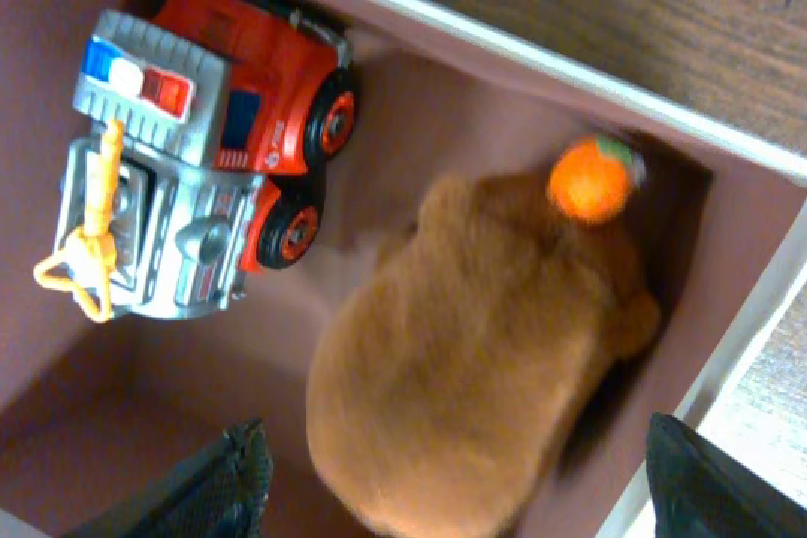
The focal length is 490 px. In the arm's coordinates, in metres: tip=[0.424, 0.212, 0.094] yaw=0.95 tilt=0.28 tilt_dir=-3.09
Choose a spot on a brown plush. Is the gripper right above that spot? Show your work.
Brown plush: pixel (474, 342)
Going straight down, the gripper lands at: (464, 384)
Error right in the image ≈ 0.002 m
Error up in the image ≈ 0.010 m
Image right, in the arm's axes = (cos(yaw), sin(yaw)) = (cos(0.95), sin(0.95)) = (0.582, 0.813)
Image up, in the arm's axes = (-sin(yaw), cos(yaw)) = (-0.813, 0.582)
Move = error right × image right + error up × image up = 0.002 × (0.582, 0.813) + 0.010 × (-0.813, 0.582) = (-0.007, 0.007) m
New position = tip + move = (0.424, 0.212) + (-0.007, 0.007) = (0.417, 0.219) m
Length of the move = √((-0.007)² + 0.007²) = 0.010 m
Lined up (within 0.02 m)? 0.010 < 0.02, so yes
